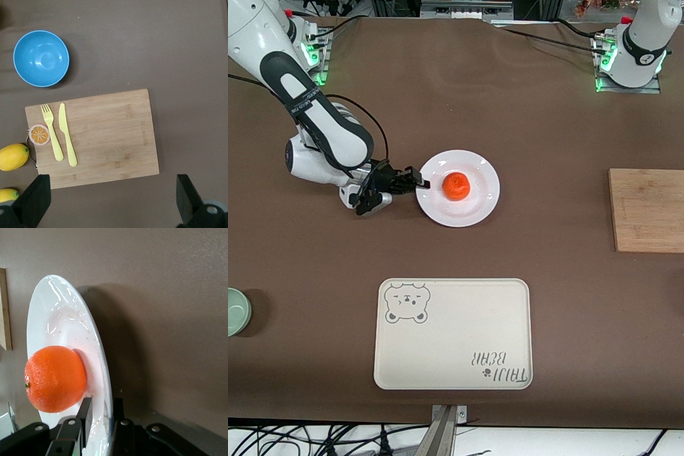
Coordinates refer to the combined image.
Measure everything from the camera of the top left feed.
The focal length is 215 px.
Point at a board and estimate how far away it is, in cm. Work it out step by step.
Pixel: (109, 135)
Opposite edges: (29, 149), (153, 131)
Span in the image = sqrt((153 - 29)^2 + (149 - 131)^2) = 125 px
Actual span: about 34.4 cm
Depth = focal length * actual span / span in the image = 215 * 34.4 / 125 = 59.2 cm
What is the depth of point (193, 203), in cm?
11.4
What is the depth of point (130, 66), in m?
0.565
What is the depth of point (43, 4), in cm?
54.8
